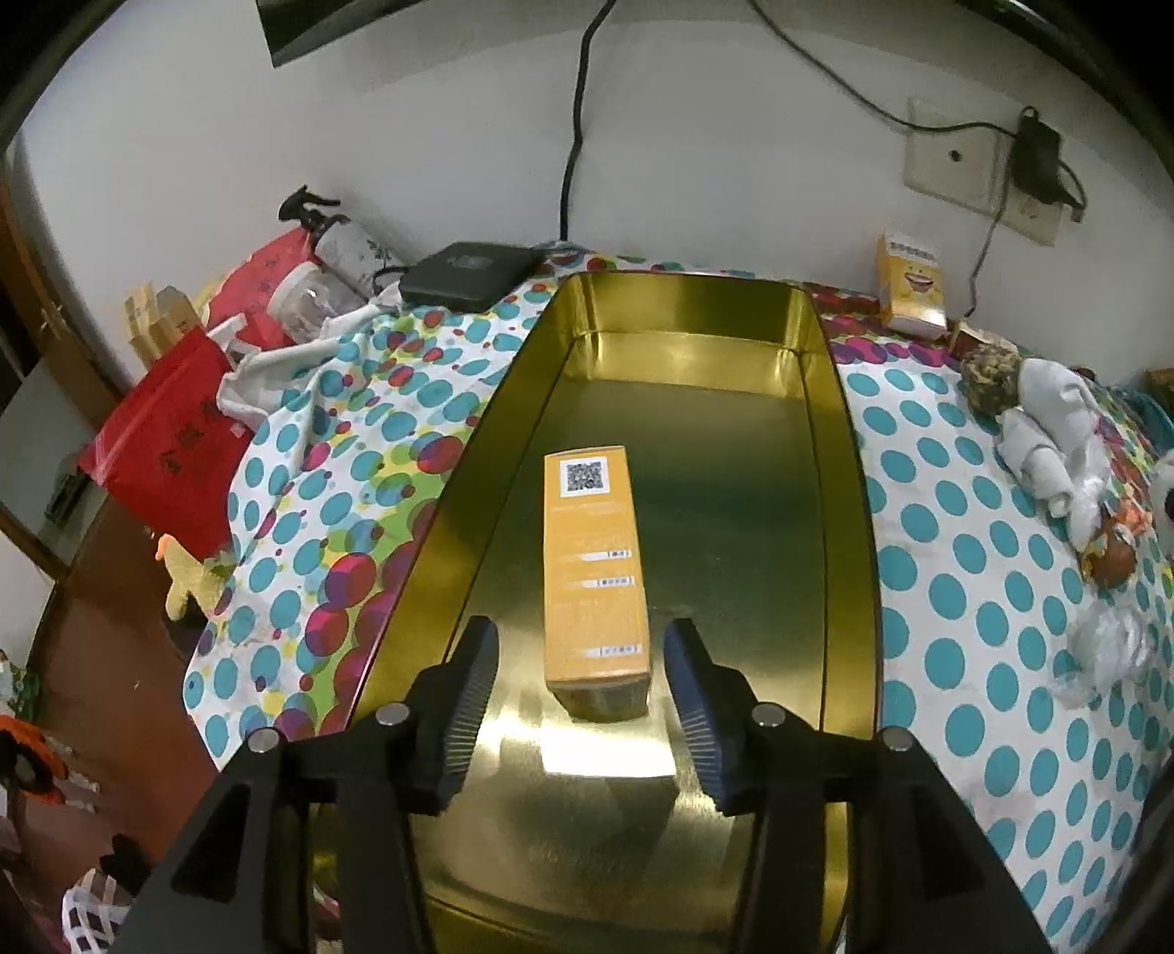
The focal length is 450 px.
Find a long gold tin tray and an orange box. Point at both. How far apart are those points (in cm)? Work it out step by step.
Long gold tin tray: at (844, 470), depth ≈ 15.9 cm
Orange box: at (594, 579), depth ≈ 13.2 cm
Gap in the image plane ≈ 10.9 cm
Depth gap = 15.9 - 13.2 = 2.7 cm
Total distance = sqrt(gap in the image plane^2 + depth gap^2) = sqrt(10.9^2 + 2.7^2) = 11.2 cm
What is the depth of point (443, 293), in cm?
34.3
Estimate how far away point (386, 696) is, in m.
0.132
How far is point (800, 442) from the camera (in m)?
0.219
